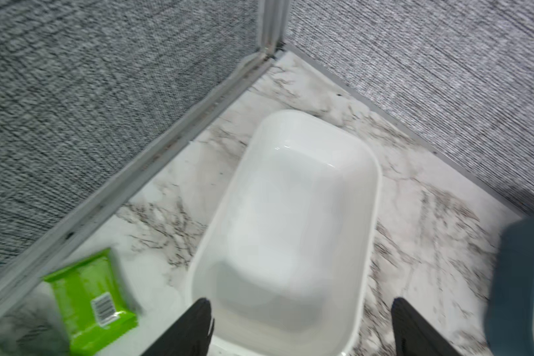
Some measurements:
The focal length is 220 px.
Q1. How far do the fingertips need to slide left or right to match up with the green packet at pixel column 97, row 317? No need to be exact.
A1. 18 cm left

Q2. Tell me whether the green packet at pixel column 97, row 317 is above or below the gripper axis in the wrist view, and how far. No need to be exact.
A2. 10 cm down

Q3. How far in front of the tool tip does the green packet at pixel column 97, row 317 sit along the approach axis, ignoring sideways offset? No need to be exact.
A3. roughly 7 cm

